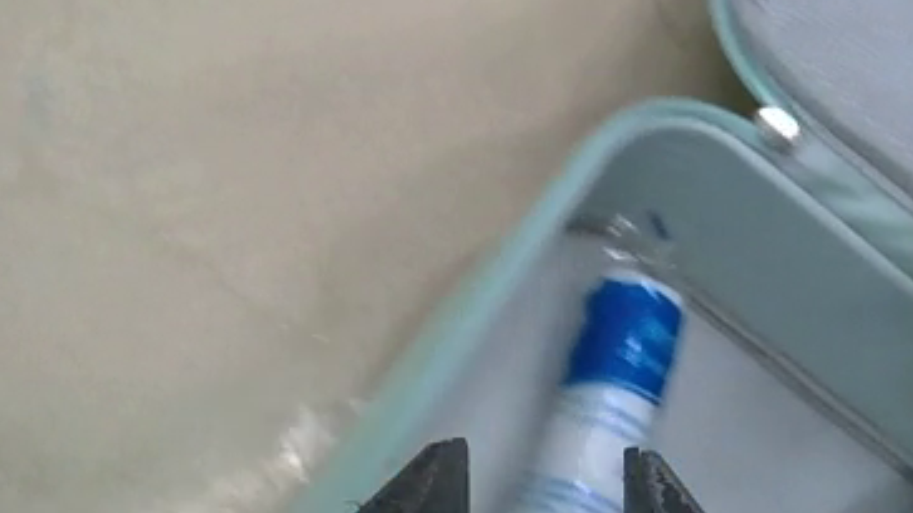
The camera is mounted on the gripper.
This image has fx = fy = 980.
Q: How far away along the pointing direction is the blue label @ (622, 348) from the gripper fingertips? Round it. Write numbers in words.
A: ten centimetres
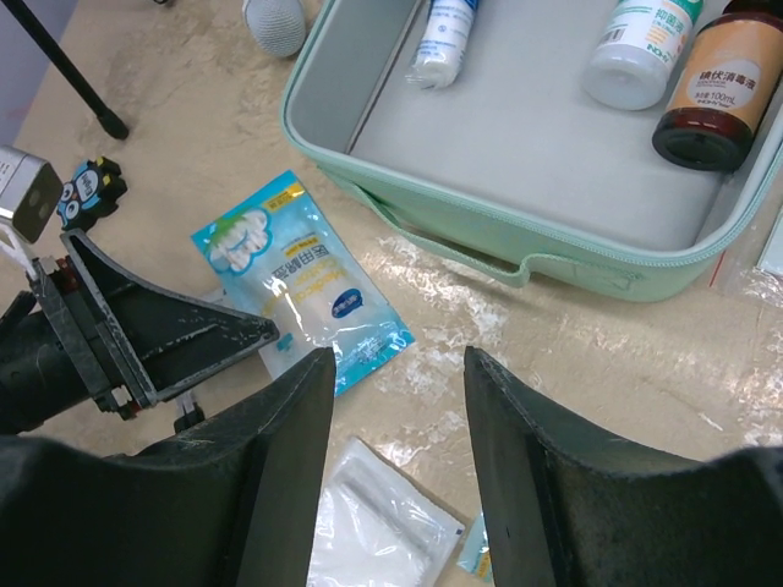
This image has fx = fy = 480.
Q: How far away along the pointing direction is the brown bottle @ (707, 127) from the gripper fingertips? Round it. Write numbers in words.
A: thirteen centimetres
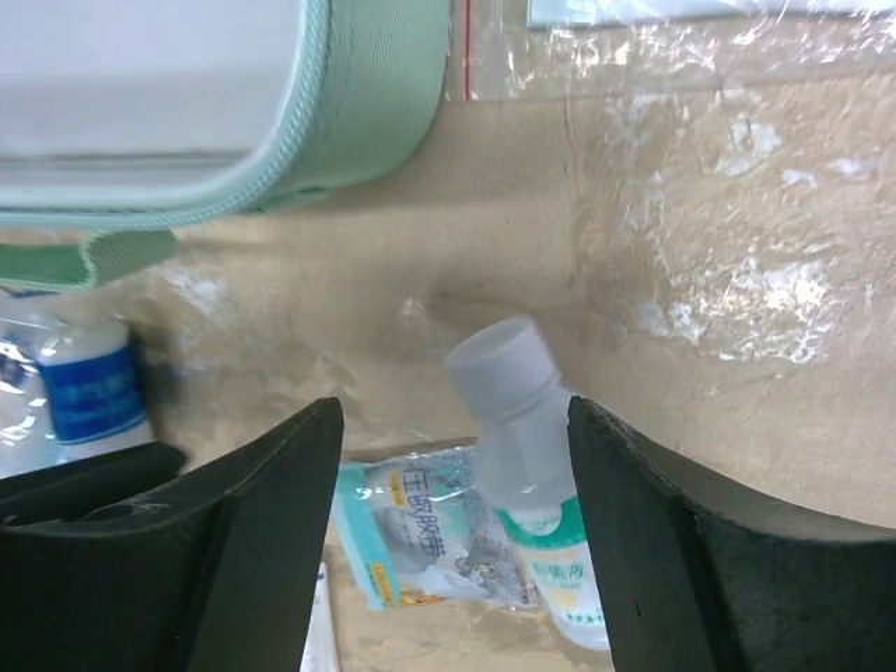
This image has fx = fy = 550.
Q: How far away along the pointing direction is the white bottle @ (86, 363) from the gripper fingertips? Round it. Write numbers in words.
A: four centimetres
